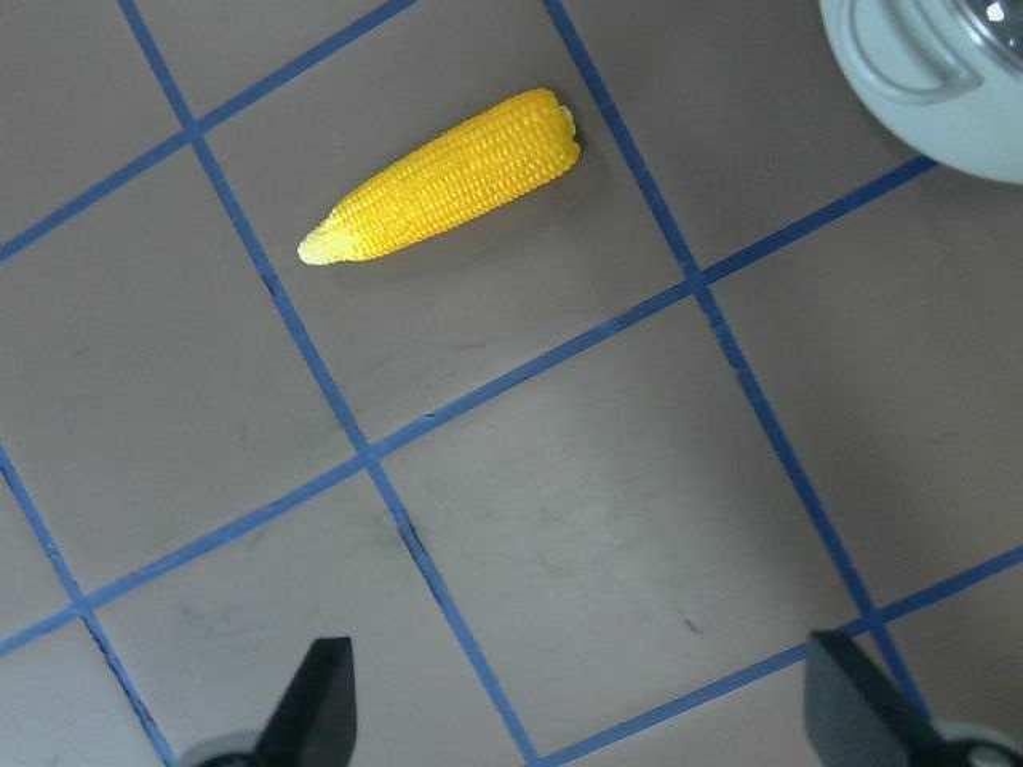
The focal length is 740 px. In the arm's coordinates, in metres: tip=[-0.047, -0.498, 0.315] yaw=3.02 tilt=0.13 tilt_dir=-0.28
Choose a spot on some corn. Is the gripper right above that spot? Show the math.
Corn: at (513, 147)
Spot straight below the gripper: (597, 433)
Error right in the picture ≈ -0.046 m
Error up in the picture ≈ 0.171 m
Picture right, in the arm's axes = (cos(yaw), sin(yaw)) = (cos(3.02), sin(3.02)) = (-0.993, 0.121)
Picture up, in the arm's axes = (-sin(yaw), cos(yaw)) = (-0.121, -0.993)
Move = error right × picture right + error up × picture up = -0.046 × (-0.993, 0.121) + 0.171 × (-0.121, -0.993) = (0.025, -0.175) m
New position = tip + move = (-0.047, -0.498) + (0.025, -0.175) = (-0.022, -0.673) m
Length of the move = √(0.025² + (-0.175)²) = 0.177 m
Lined up (within 0.02 m)? 0.177 ≥ 0.02, so no
